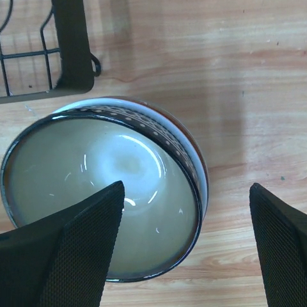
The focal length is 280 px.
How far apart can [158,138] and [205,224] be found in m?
0.144

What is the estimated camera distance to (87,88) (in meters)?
0.223

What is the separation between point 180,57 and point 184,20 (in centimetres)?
2.9

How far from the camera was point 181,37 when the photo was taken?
224 millimetres

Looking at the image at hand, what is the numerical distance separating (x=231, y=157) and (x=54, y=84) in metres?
0.167

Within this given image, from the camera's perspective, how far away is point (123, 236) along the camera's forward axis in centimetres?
19.1

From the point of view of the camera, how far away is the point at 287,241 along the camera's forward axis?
3.21 inches

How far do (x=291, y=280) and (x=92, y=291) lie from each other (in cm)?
7.5

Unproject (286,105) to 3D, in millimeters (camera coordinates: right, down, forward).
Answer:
(111, -41, 216)

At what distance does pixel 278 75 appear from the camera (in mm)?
213

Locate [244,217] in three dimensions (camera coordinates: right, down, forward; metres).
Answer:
(0.083, 0.058, 0.241)

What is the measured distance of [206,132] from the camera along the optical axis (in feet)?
0.768

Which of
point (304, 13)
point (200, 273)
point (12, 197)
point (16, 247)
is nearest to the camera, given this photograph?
point (16, 247)

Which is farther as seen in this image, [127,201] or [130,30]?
[130,30]

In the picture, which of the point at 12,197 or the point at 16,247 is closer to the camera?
the point at 16,247

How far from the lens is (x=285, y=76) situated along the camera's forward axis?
0.697ft

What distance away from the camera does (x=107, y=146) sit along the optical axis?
0.633ft
